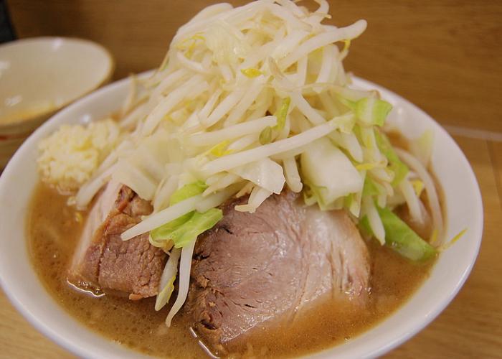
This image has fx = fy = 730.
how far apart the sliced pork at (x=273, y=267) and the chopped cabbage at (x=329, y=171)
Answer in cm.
~4.8 centimetres

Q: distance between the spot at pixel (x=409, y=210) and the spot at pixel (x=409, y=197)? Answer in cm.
~0.7 centimetres

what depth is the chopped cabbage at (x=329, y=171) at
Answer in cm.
~31.9 centimetres

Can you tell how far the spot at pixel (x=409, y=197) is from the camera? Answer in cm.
~35.7 centimetres

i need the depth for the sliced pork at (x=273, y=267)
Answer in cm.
~31.5 centimetres

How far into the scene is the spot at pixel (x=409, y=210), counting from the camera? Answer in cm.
~36.1 centimetres

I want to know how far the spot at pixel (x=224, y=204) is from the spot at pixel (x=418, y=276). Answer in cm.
~9.4 centimetres

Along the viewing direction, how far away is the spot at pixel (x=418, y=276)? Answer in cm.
~32.9 centimetres

